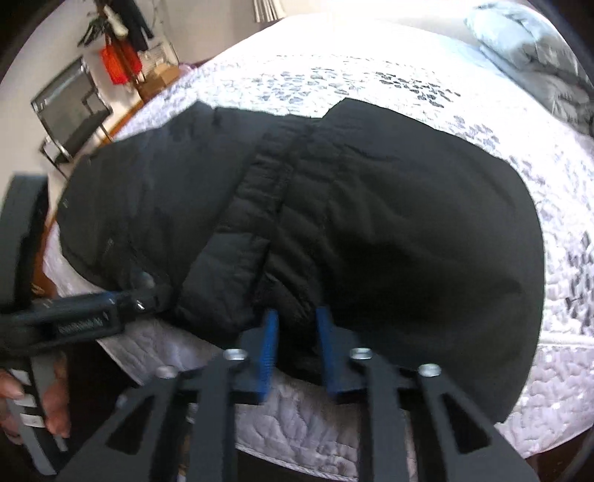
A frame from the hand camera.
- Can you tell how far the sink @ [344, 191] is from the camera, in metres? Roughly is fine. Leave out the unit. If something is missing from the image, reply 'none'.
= none
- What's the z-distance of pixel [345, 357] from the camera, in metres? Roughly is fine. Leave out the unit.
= 0.08
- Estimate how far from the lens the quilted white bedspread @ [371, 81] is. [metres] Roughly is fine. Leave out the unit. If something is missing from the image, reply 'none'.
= 0.32
